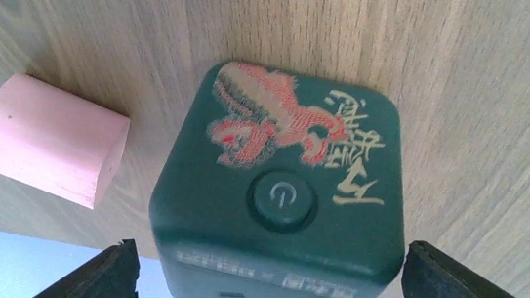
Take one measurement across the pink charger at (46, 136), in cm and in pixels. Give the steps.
Real span ~ 3.8 cm
Edge pixels: (27, 184), (65, 91)
Span in pixels = sqrt((65 - 27)**2 + (184 - 91)**2) = 100 px
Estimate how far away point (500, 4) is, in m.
0.09
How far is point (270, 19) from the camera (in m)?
0.10
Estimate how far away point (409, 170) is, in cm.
13.8
